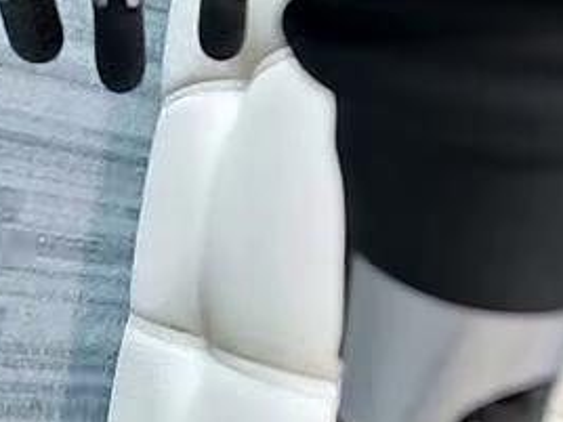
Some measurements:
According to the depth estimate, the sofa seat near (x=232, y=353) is 15.6 in from the camera.
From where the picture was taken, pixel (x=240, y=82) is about 17.2 in away.
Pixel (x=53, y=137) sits 24.4 in from the camera.
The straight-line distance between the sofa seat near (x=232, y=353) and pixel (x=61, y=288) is 11.6 in.
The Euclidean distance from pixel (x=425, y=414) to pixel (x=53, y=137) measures 24.1 in.
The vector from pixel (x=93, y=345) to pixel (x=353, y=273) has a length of 24.2 in.
